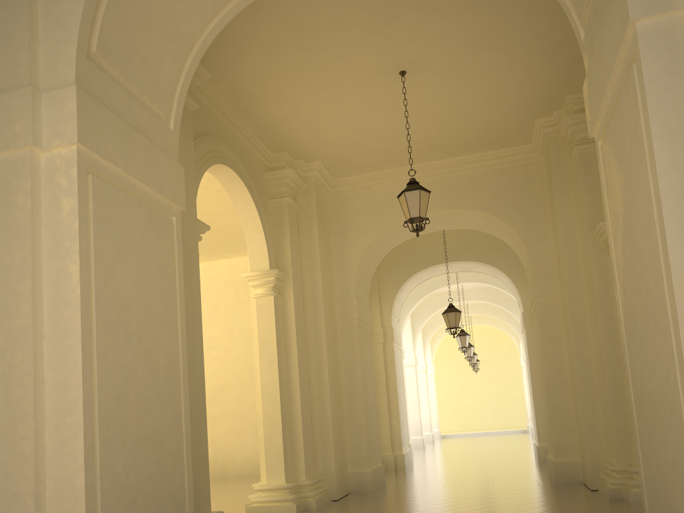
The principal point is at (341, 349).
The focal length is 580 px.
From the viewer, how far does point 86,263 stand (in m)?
4.07

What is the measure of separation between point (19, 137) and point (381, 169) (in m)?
8.97

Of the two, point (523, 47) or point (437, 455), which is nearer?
point (523, 47)

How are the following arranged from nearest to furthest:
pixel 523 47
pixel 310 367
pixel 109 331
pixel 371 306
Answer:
1. pixel 109 331
2. pixel 523 47
3. pixel 310 367
4. pixel 371 306

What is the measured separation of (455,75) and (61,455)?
7.90 meters

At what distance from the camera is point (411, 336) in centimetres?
2549

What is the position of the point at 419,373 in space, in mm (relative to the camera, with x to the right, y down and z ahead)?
(3885, 1193, 29203)

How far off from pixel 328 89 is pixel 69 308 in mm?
6517

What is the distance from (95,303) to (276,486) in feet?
21.3

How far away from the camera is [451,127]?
10592mm

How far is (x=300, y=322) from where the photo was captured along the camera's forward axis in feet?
36.3

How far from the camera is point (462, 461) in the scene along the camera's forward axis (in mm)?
17086

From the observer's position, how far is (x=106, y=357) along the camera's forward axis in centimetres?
418

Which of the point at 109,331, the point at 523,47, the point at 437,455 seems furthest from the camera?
the point at 437,455

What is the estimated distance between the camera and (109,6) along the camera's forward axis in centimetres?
442

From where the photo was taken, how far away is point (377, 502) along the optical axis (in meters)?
10.4

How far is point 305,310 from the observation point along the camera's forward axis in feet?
37.1

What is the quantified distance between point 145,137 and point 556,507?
7.27 meters

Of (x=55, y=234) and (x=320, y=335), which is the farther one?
(x=320, y=335)

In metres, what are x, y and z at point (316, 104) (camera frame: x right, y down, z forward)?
(-0.42, -3.97, 9.47)

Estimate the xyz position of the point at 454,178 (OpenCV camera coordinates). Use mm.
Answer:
(2313, -3531, 12022)

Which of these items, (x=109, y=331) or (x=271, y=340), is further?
(x=271, y=340)

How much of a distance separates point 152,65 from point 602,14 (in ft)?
11.6
